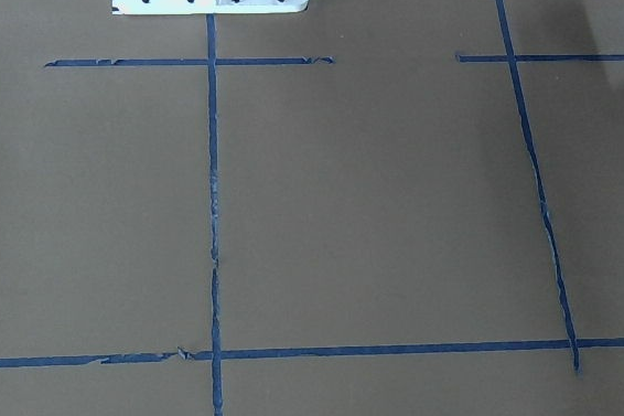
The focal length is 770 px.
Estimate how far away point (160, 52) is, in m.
1.00
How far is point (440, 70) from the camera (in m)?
1.01
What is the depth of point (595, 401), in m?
0.84
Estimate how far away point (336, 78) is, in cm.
99.8
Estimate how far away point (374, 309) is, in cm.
86.4
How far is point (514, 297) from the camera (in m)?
0.88
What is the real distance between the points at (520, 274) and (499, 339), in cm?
8.8
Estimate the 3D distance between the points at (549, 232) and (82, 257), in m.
0.55
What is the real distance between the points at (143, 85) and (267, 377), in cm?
41.3
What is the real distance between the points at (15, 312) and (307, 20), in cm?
53.7
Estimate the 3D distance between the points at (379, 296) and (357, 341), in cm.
6.1
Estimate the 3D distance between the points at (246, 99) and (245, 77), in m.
0.03
